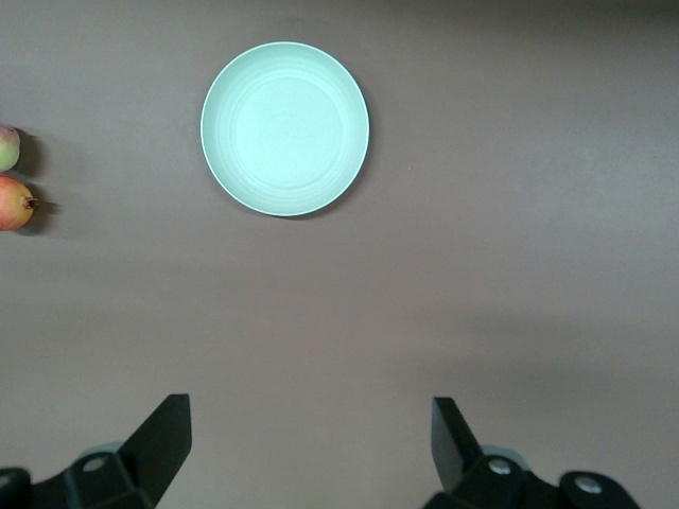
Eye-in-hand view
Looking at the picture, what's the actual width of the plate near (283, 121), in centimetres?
23.0 cm.

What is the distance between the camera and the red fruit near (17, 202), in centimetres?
56.1 cm.

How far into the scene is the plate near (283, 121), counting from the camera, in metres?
0.569 m.

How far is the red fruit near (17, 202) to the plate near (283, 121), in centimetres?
38.4 cm.

